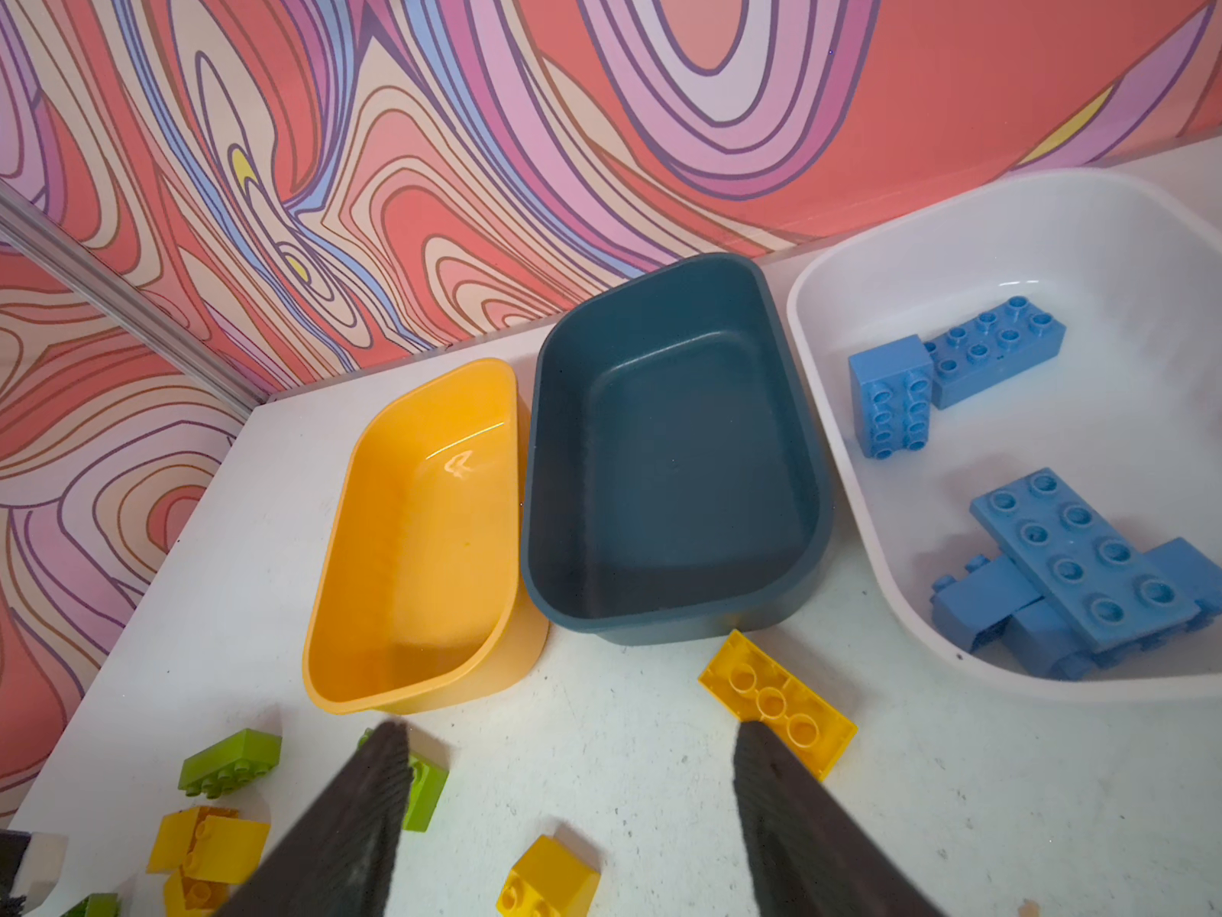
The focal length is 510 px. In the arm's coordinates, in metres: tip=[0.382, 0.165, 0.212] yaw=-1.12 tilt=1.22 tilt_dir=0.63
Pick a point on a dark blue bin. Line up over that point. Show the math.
Dark blue bin: pixel (677, 526)
Spot straight below the gripper: (758, 853)
Offset right in the picture ≈ -0.010 m
Offset up in the picture ≈ 0.159 m
Picture right, in the arm's axes = (cos(yaw), sin(yaw)) = (cos(-1.12), sin(-1.12)) = (0.436, -0.900)
Picture up, in the arm's axes = (-sin(yaw), cos(yaw)) = (0.900, 0.436)
Move = offset right × picture right + offset up × picture up = -0.010 × (0.436, -0.900) + 0.159 × (0.900, 0.436) = (0.139, 0.078) m
Goal = tip + move = (0.382, 0.165) + (0.139, 0.078) = (0.521, 0.243) m
Distance to move = √(0.139² + 0.078²) = 0.159 m
Lined up to begin with (within 0.02 m)? 0.159 ≥ 0.02, so no
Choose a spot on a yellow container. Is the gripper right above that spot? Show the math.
Yellow container: pixel (427, 632)
Spot straight below the gripper: (758, 853)
Offset right in the picture ≈ -0.205 m
Offset up in the picture ≈ 0.135 m
Picture right, in the arm's axes = (cos(yaw), sin(yaw)) = (cos(-1.12), sin(-1.12)) = (0.436, -0.900)
Picture up, in the arm's axes = (-sin(yaw), cos(yaw)) = (0.900, 0.436)
Move = offset right × picture right + offset up × picture up = -0.205 × (0.436, -0.900) + 0.135 × (0.900, 0.436) = (0.032, 0.243) m
Goal = tip + move = (0.382, 0.165) + (0.032, 0.243) = (0.414, 0.408) m
Distance to move = √(0.032² + 0.243²) = 0.245 m
Lined up (within 0.02 m)? 0.245 ≥ 0.02, so no
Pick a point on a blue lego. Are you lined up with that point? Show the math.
Blue lego: pixel (1013, 335)
Spot straight below the gripper: (758, 853)
Offset right in the picture ≈ 0.190 m
Offset up in the picture ≈ 0.199 m
Picture right, in the arm's axes = (cos(yaw), sin(yaw)) = (cos(-1.12), sin(-1.12)) = (0.436, -0.900)
Picture up, in the arm's axes = (-sin(yaw), cos(yaw)) = (0.900, 0.436)
Move = offset right × picture right + offset up × picture up = 0.190 × (0.436, -0.900) + 0.199 × (0.900, 0.436) = (0.262, -0.084) m
Goal = tip + move = (0.382, 0.165) + (0.262, -0.084) = (0.644, 0.081) m
Distance to move = √(0.262² + (-0.084)²) = 0.275 m
Lined up (within 0.02 m)? 0.275 ≥ 0.02, so no
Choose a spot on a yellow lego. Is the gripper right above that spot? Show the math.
Yellow lego: pixel (748, 679)
Spot straight below the gripper: (758, 853)
Offset right in the picture ≈ 0.014 m
Offset up in the picture ≈ 0.062 m
Picture right, in the arm's axes = (cos(yaw), sin(yaw)) = (cos(-1.12), sin(-1.12)) = (0.436, -0.900)
Picture up, in the arm's axes = (-sin(yaw), cos(yaw)) = (0.900, 0.436)
Move = offset right × picture right + offset up × picture up = 0.014 × (0.436, -0.900) + 0.062 × (0.900, 0.436) = (0.062, 0.014) m
Goal = tip + move = (0.382, 0.165) + (0.062, 0.014) = (0.444, 0.179) m
Distance to move = √(0.062² + 0.014²) = 0.064 m
Lined up (within 0.02 m)? 0.064 ≥ 0.02, so no
